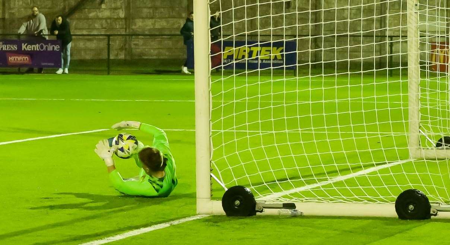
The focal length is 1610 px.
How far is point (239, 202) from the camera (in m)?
11.398
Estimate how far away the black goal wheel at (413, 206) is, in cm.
1100.0
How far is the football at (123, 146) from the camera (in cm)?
1304.7
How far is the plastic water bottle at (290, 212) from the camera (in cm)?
1135.9
